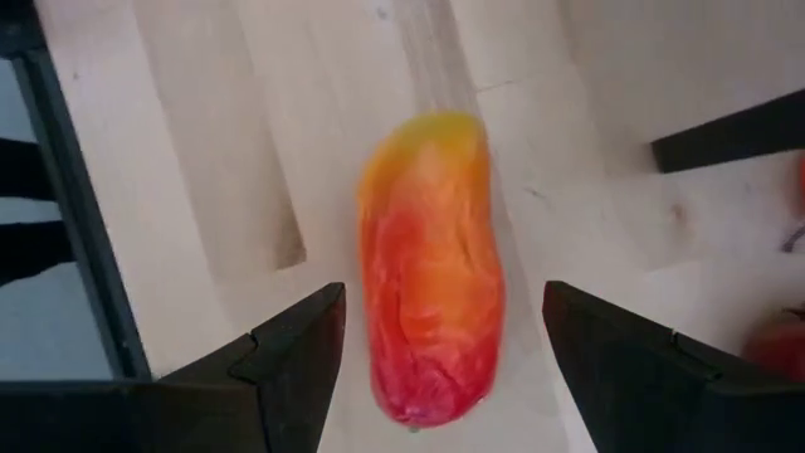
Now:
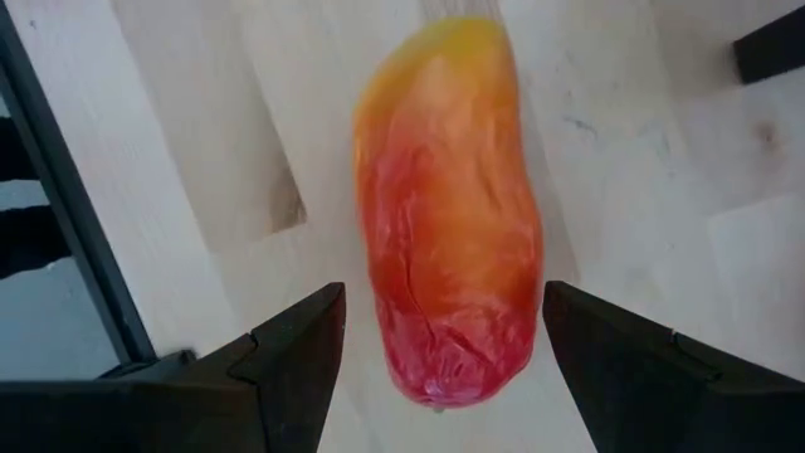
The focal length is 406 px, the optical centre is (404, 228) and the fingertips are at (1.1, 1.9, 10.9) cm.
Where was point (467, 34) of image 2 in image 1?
[453, 127]
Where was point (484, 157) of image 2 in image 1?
[462, 223]
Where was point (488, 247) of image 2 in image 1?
[463, 293]
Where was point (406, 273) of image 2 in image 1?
[397, 311]
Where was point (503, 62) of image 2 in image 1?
[480, 150]
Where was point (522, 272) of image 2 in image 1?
[488, 314]
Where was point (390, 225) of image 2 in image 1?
[386, 272]
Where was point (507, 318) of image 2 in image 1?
[475, 351]
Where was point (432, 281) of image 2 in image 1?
[417, 318]
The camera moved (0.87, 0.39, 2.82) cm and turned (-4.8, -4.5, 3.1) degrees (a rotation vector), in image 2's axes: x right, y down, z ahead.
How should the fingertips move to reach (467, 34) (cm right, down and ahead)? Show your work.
In image 1: (453, 127)
Lens distortion: small
With the camera's turn undone = (453, 127) rotated by (4.8, 4.5, -3.1) degrees = (481, 85)
Shift in y = 85 - 34 = 51 px
Pixels from centre = 85 - 228 = -143 px
Depth = (focal length · move down - pixels from centre · move ahead) / shift = (406 · 0.39 - (-143) · 2.82) / 51 = (158.34 - (-403.26)) / 51 = 561.6 / 51 = 11.0 cm
Right of the camera = (x - centre x) · depth / focal length = (467 - 404) · 11.0 / 406 = 1.7 cm
Down from the camera = (y - centre y) · depth / focal length = (34 - 228) · 11.0 / 406 = -5.3 cm
From the fingertips = (right, down, depth) - fingertips = (1.7, -5.3, 11.0) - (1.1, 1.9, 10.9) = (0.6, -7.2, 0.1) cm
Between the fingers? no
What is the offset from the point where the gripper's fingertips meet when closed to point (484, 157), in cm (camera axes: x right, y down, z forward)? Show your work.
In image 1: (462, 223)
Lens distortion: small
With the camera's turn undone = (462, 223) rotated by (4.8, 4.5, -3.1) degrees = (494, 184)
Shift in y = 184 - 157 = 27 px
Pixels from centre = 184 - 228 = -44 px
Depth = (focal length · move down - pixels from centre · move ahead) / shift = (406 · 0.39 - (-44) · 2.82) / 27 = (158.34 - (-124.08)) / 27 = 282.42 / 27 = 10.5 cm
Right of the camera = (x - centre x) · depth / focal length = (484 - 404) · 10.5 / 406 = 2.1 cm
Down from the camera = (y - centre y) · depth / focal length = (157 - 228) · 10.5 / 406 = -1.8 cm
From the fingertips = (right, down, depth) - fingertips = (2.1, -1.8, 10.5) - (1.1, 1.9, 10.9) = (1.0, -3.7, -0.4) cm
Between the fingers? no
